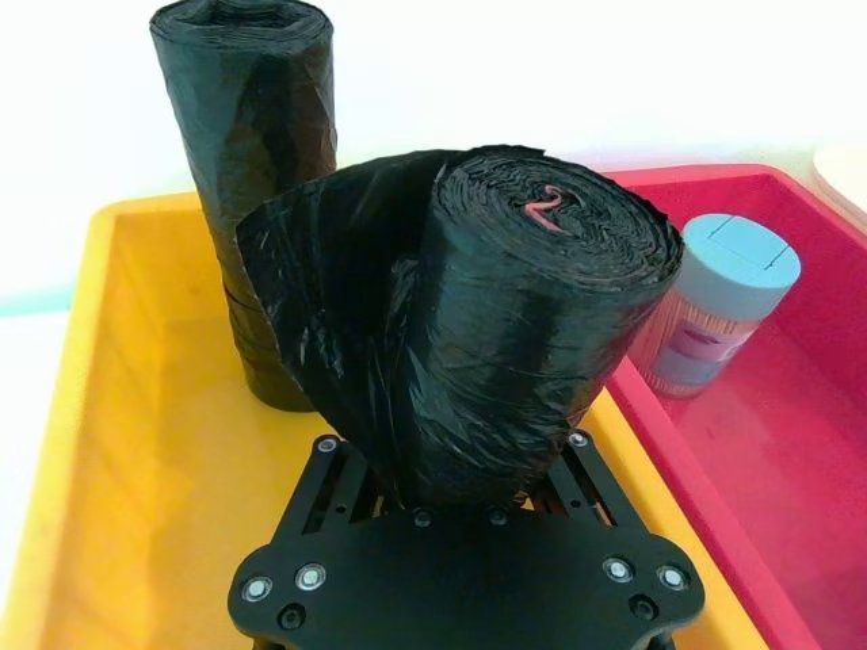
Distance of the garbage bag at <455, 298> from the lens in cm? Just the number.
8.5
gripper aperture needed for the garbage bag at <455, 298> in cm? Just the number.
7.2
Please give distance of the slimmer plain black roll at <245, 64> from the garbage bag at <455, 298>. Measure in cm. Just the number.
9.7
